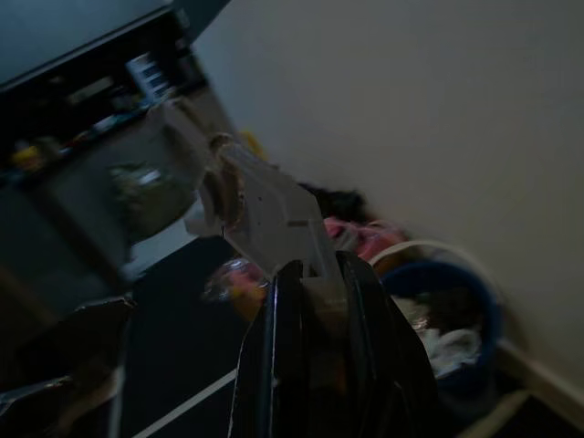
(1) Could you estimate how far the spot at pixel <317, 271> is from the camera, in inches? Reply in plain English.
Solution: The distance between the lens and the spot at pixel <317, 271> is 3.8 in.
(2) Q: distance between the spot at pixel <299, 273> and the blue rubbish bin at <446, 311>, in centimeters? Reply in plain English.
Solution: The Euclidean distance from the spot at pixel <299, 273> to the blue rubbish bin at <446, 311> measures 82.6 cm.
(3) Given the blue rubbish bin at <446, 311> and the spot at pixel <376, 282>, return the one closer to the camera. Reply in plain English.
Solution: Measured from the camera, the closer of the blue rubbish bin at <446, 311> and the spot at pixel <376, 282> is the spot at pixel <376, 282>.
